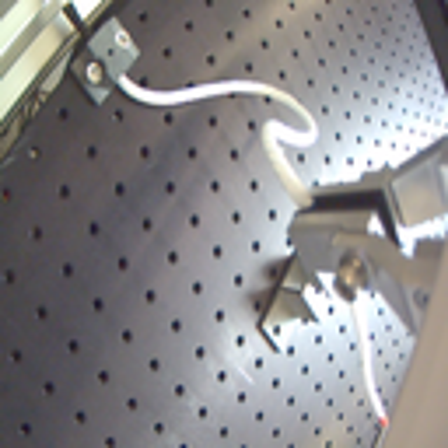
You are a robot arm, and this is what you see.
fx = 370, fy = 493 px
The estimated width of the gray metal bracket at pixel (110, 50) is 3.5 centimeters.
